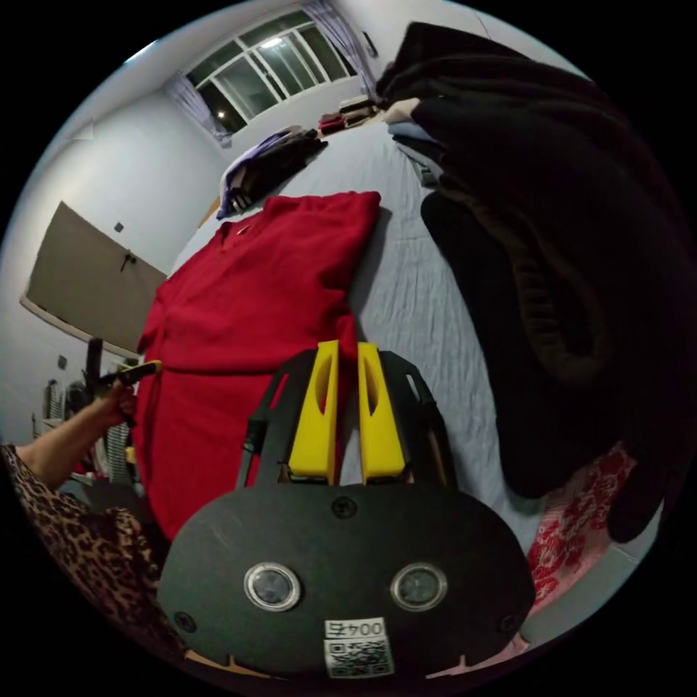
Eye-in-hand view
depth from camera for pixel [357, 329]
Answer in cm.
~19.0 centimeters
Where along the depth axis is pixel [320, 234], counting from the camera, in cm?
~22.8 centimeters
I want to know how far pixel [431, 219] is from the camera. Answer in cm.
~15.5 centimeters
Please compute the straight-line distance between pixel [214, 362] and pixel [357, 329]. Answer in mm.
~210 millimeters
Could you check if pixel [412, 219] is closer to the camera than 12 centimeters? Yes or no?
no
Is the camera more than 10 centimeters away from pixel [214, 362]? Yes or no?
yes
